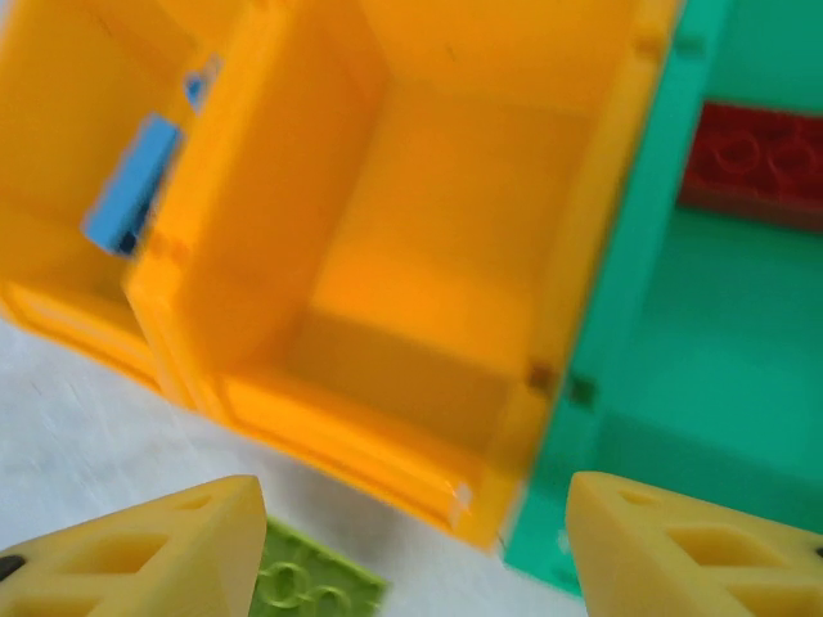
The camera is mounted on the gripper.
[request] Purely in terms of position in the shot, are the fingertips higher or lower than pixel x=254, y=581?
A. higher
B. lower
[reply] A
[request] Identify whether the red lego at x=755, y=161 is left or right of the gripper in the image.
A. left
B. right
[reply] B
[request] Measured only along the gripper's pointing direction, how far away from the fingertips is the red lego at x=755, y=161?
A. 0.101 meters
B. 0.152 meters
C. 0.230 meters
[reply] A
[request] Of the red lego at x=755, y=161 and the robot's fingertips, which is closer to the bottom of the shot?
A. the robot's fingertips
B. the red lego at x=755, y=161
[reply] A
